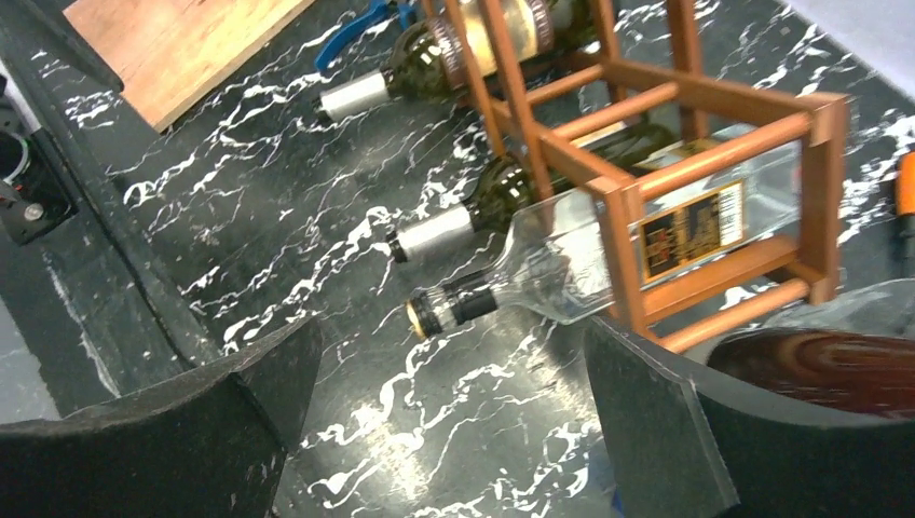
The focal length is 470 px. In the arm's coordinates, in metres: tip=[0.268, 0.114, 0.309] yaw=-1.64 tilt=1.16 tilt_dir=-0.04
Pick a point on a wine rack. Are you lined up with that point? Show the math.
Wine rack: at (808, 118)
Where the gripper would land if lowered vertically: (473, 376)
Gap right in the image ≈ 0.173 m
Gap up in the image ≈ 0.109 m
Image right, in the arm's axes = (cos(yaw), sin(yaw)) = (cos(-1.64), sin(-1.64)) = (-0.069, -0.998)
Image up, in the arm's axes = (-sin(yaw), cos(yaw)) = (0.998, -0.069)
Move = gap right × image right + gap up × image up = 0.173 × (-0.069, -0.998) + 0.109 × (0.998, -0.069) = (0.097, -0.180) m
New position = tip + move = (0.268, 0.114) + (0.097, -0.180) = (0.365, -0.066) m
Length of the move = √(0.097² + (-0.180)²) = 0.204 m
Lined up (within 0.02 m)? 0.204 ≥ 0.02, so no
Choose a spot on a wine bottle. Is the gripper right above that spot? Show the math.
Wine bottle: at (547, 277)
Where the gripper would land if lowered vertically: (473, 376)
Gap right in the image ≈ 0.049 m
Gap up in the image ≈ 0.048 m
Image right, in the arm's axes = (cos(yaw), sin(yaw)) = (cos(-1.64), sin(-1.64)) = (-0.069, -0.998)
Image up, in the arm's axes = (-sin(yaw), cos(yaw)) = (0.998, -0.069)
Move = gap right × image right + gap up × image up = 0.049 × (-0.069, -0.998) + 0.048 × (0.998, -0.069) = (0.045, -0.052) m
New position = tip + move = (0.268, 0.114) + (0.045, -0.052) = (0.313, 0.062) m
Length of the move = √(0.045² + (-0.052)²) = 0.069 m
Lined up (within 0.02 m)? 0.069 ≥ 0.02, so no
